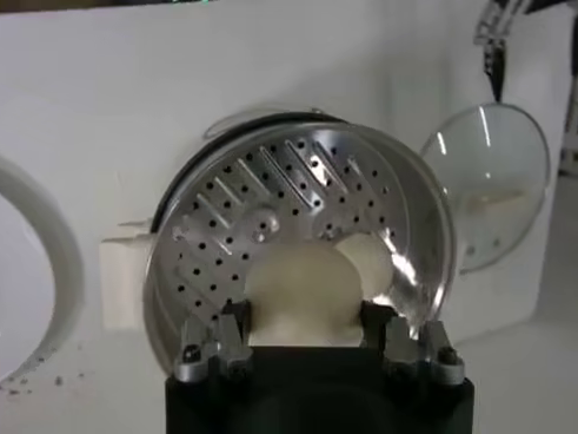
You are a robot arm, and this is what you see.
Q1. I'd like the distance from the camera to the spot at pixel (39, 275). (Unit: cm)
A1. About 46.1 centimeters

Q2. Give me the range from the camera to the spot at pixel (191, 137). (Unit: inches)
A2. About 19.1 inches

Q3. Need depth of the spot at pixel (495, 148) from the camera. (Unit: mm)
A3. About 626 millimeters

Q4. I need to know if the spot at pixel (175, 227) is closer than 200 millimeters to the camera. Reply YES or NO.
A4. NO

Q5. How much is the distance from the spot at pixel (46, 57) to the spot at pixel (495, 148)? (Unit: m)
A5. About 0.639 meters

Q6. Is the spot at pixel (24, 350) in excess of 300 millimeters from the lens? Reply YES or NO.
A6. YES

